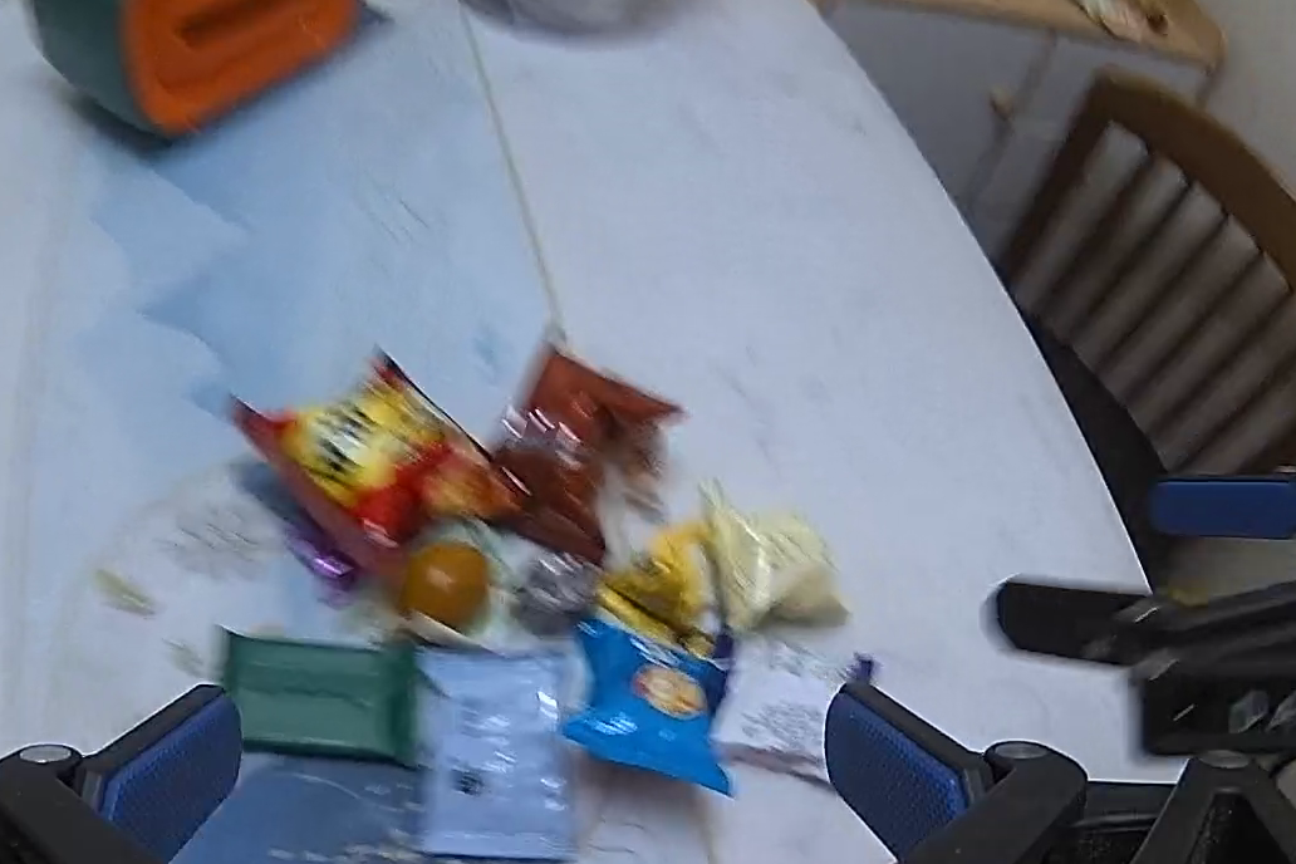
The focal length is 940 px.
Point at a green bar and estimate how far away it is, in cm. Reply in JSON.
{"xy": [320, 702], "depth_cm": 37.9}
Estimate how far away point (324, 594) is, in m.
0.416
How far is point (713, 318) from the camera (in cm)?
53.0
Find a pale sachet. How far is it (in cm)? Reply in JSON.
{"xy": [500, 757], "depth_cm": 37.2}
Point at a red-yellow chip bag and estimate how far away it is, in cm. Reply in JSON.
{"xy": [368, 451], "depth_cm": 38.2}
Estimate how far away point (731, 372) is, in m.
0.512
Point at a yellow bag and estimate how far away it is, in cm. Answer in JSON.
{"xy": [765, 570], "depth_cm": 39.6}
